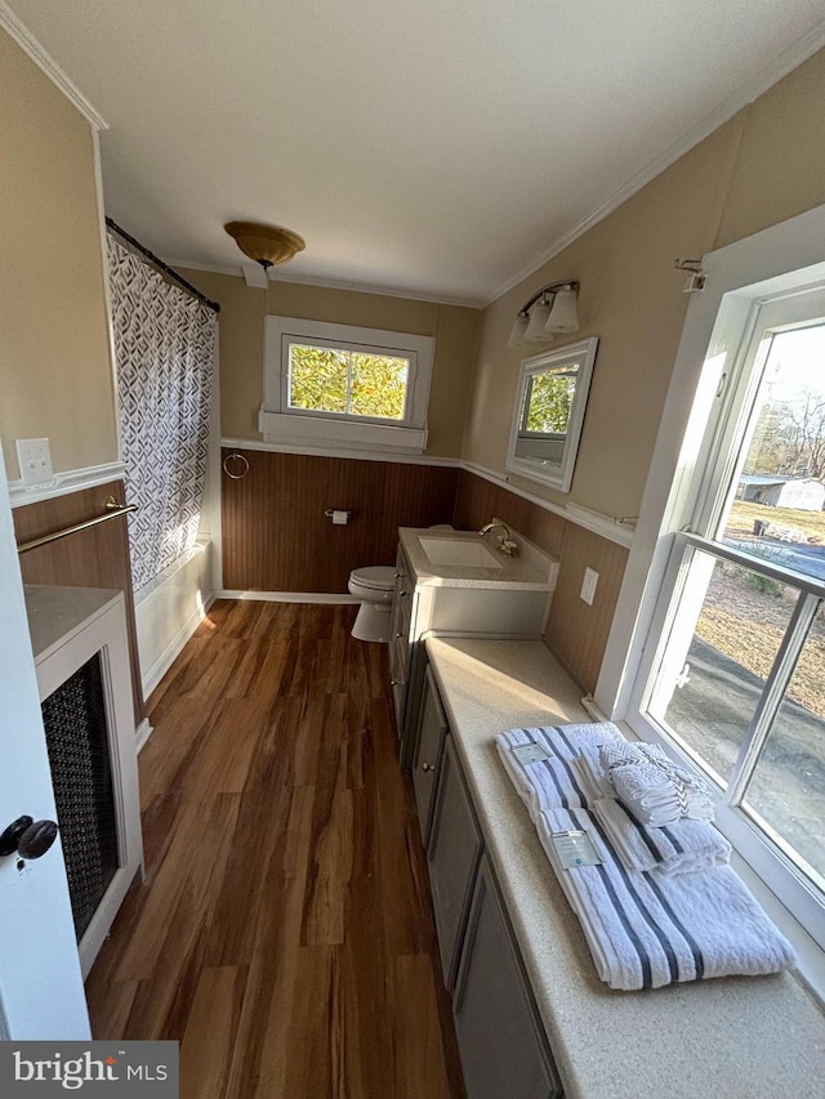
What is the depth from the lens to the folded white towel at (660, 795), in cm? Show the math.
Edge pixels: (607, 774), (714, 820)
Real size across the line of sight: about 23.6 cm
Size in the image = sqrt((714 - 607)^2 + (820 - 774)^2) = 116 px
Focal length: about 430 px
Depth = focal length * real size / size in the image = 430 * 23.6 / 116 = 87.5 cm
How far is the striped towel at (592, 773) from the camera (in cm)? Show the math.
Edge pixels: (584, 748), (601, 799)
Real size across the line of sight: about 12.3 cm
Size in the image = sqrt((601 - 584)^2 + (799 - 748)^2) = 54 px
Depth = focal length * real size / size in the image = 430 * 12.3 / 54 = 97.9 cm
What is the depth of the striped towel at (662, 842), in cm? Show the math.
Edge pixels: (595, 815), (731, 849)
Real size across the line of sight: about 26.6 cm
Size in the image = sqrt((731 - 595)^2 + (849 - 815)^2) = 140 px
Depth = focal length * real size / size in the image = 430 * 26.6 / 140 = 81.7 cm
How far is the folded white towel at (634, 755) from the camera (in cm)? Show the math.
Edge pixels: (600, 762), (669, 758)
Real size across the line of sight: about 16.2 cm
Size in the image = sqrt((669 - 600)^2 + (762 - 758)^2) = 69 px
Depth = focal length * real size / size in the image = 430 * 16.2 / 69 = 101.0 cm
